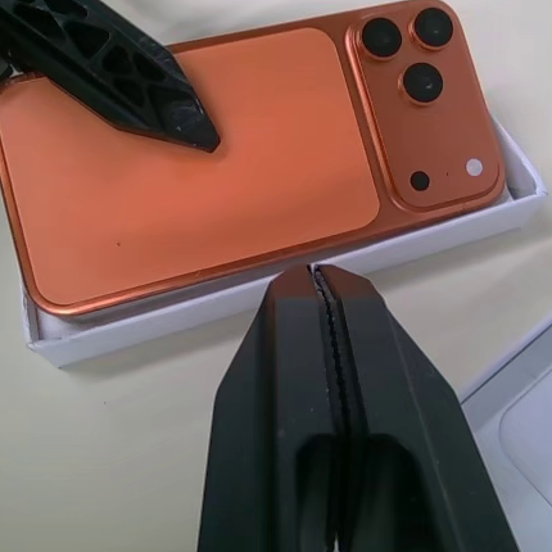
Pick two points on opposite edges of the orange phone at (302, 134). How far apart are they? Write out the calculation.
Actual span ~ 16.4 cm
Edge pixels: (7, 206), (481, 91)
Span in pixels = sqrt((481 - 7)**2 + (206 - 91)**2) = 488 px
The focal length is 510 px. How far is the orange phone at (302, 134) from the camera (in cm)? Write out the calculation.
Depth = focal length * actual span / span in pixels = 510 * 16.4 / 488 = 17.1 cm
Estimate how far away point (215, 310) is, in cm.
17.1
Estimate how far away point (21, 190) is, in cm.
14.9
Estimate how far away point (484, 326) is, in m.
0.182
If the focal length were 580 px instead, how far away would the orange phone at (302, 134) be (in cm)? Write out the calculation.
Depth = focal length * actual span / span in pixels = 580 * 16.4 / 488 = 19.5 cm
